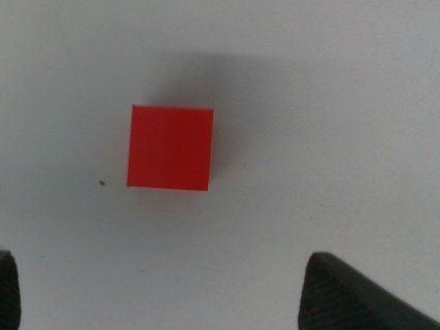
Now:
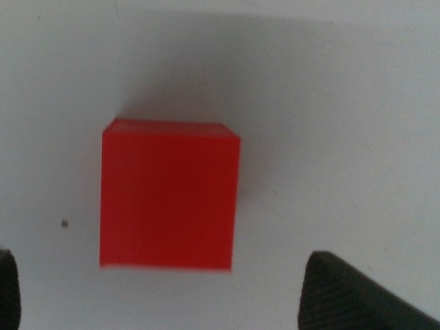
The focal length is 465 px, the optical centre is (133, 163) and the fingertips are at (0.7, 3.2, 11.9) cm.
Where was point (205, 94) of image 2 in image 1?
[196, 98]
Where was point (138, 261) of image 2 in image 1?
[151, 184]
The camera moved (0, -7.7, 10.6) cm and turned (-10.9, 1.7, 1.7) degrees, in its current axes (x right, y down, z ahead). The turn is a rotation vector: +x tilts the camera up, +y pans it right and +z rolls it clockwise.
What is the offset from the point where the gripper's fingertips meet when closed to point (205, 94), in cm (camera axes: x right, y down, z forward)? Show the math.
In image 1: (196, 98)
Lens distortion: small
Corrected for the turn = (196, 98) rotated by (10.9, -1.7, -1.7) degrees = (181, 3)
Parallax in y = 3 - 94 = -91 px
Pixels from centre = 3 - 163 = -160 px
Depth = (focal length * move down - pixels from centre * move ahead) / parallax = (465 * (-7.7) - (-160) * 10.6) / (-91) = (-3580.5 - (-1696)) / (-91) = -1884.5 / (-91) = 20.7 cm
Right of the camera = (x - centre x) * depth / focal length = (205 - 133) * 20.7 / 465 = 3.2 cm
Down from the camera = (y - centre y) * depth / focal length = (94 - 163) * 20.7 / 465 = -3.1 cm
From the fingertips = (right, down, depth) - fingertips = (3.2, -3.1, 20.7) - (0.7, 3.2, 11.9) = (2.5, -6.3, 8.8) cm
Between the fingers? no
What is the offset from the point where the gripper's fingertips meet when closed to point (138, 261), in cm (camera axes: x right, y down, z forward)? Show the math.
In image 1: (151, 184)
Lens distortion: small
Corrected for the turn = (151, 184) rotated by (10.9, -1.7, -1.7) degrees = (137, 95)
Parallax in y = 95 - 261 = -166 px
Pixels from centre = 95 - 163 = -68 px
Depth = (focal length * move down - pixels from centre * move ahead) / parallax = (465 * (-7.7) - (-68) * 10.6) / (-166) = (-3580.5 - (-720.8)) / (-166) = -2859.7 / (-166) = 17.2 cm
Right of the camera = (x - centre x) * depth / focal length = (138 - 133) * 17.2 / 465 = 0.2 cm
Down from the camera = (y - centre y) * depth / focal length = (261 - 163) * 17.2 / 465 = 3.6 cm
From the fingertips = (right, down, depth) - fingertips = (0.2, 3.6, 17.2) - (0.7, 3.2, 11.9) = (-0.5, 0.4, 5.3) cm
Between the fingers? no
